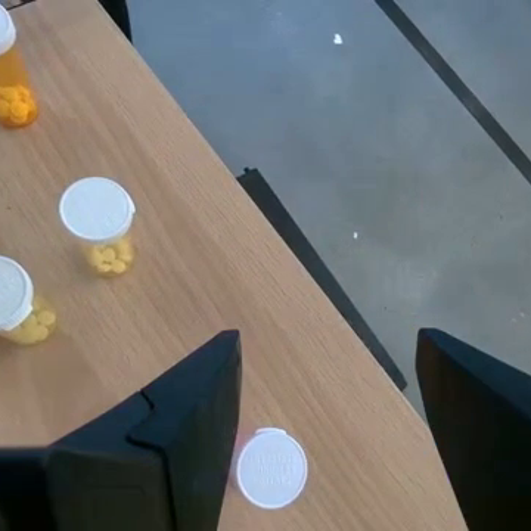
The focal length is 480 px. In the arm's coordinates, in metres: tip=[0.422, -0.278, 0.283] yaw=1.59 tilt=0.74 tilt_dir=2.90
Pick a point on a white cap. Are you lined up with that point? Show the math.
White cap: pixel (270, 468)
Going straight down, the gripper lands at: (248, 397)
Gap right in the image: about -0.001 m
Gap up in the image: about -0.029 m
Image right, in the arm's axes = (cos(yaw), sin(yaw)) = (cos(1.59), sin(1.59)) = (-0.019, 1.000)
Image up, in the arm's axes = (-sin(yaw), cos(yaw)) = (-1.000, -0.019)
Move = gap right * image right + gap up * image up = -0.001 * (-0.019, 1.000) + (-0.029) * (-1.000, -0.019) = (0.029, 0.000) m
Goal = tip + move = (0.422, -0.278) + (0.029, 0.000) = (0.451, -0.278) m
Length of the move = sqrt(0.029^2 + 0.000^2) = 0.029 m
Lined up (within 0.02 m)? 0.029 >= 0.02, so no
